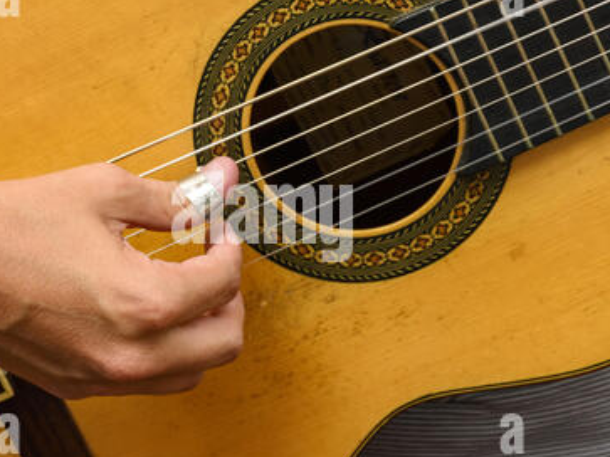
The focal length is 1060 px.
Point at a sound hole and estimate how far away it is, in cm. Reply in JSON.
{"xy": [370, 148], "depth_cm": 44.0}
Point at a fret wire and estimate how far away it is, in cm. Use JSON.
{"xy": [496, 71], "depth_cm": 42.5}
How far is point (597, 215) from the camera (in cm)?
43.8
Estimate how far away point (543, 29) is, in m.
0.422
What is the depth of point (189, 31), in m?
0.422
